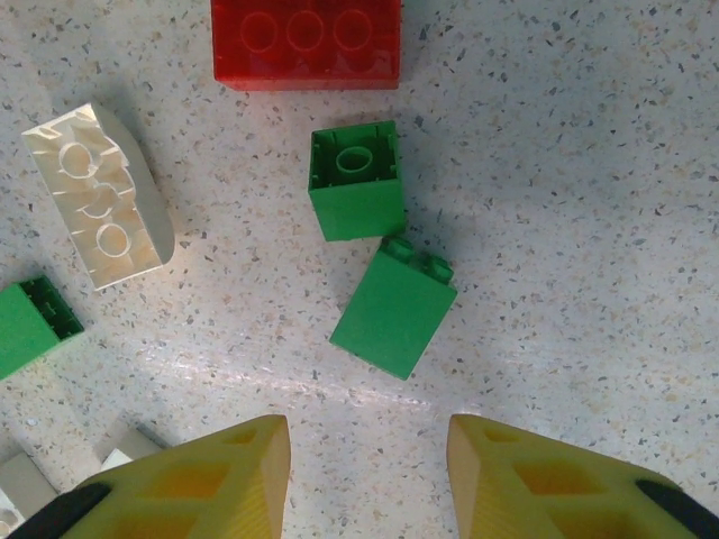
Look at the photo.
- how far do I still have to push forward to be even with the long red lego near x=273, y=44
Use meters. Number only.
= 0.100
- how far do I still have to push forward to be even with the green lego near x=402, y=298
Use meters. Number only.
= 0.066
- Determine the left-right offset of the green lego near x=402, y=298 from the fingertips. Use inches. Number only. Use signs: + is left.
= -0.5
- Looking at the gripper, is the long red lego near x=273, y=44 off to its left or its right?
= left
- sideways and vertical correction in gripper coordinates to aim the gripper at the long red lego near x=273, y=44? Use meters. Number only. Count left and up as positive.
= 0.032, 0.077
